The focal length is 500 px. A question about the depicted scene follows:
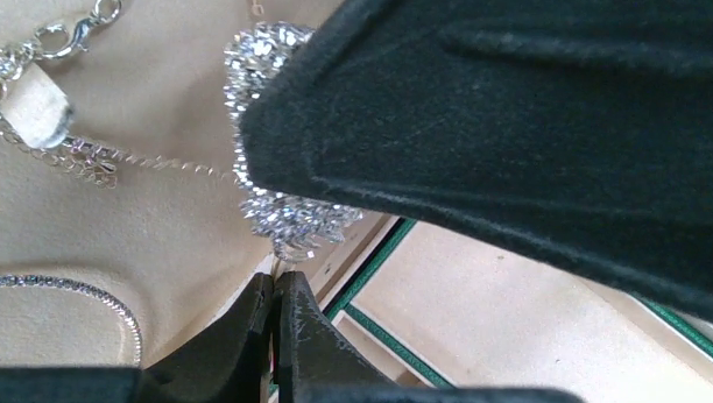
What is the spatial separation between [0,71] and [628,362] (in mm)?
204

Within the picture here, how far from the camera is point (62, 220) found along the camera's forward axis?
90mm

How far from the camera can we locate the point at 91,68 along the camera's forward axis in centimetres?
7.8

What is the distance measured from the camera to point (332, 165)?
68mm

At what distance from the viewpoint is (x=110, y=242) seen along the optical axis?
0.103 meters

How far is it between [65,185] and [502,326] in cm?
15.5

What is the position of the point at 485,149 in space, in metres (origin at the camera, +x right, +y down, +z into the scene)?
(0.015, -0.006, 0.060)

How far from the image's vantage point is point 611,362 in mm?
186

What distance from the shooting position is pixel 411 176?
0.066 m

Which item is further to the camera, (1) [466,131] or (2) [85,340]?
(2) [85,340]

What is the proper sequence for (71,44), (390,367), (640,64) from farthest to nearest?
(390,367) → (71,44) → (640,64)

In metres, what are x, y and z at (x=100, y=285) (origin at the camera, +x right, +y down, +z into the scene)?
(-0.058, 0.019, 0.108)

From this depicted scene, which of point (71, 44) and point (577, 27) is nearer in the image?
point (577, 27)

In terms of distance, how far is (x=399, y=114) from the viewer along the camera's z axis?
0.061 metres

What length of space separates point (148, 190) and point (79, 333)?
1.57 inches

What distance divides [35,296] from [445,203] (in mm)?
84

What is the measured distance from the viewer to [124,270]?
11.1 centimetres
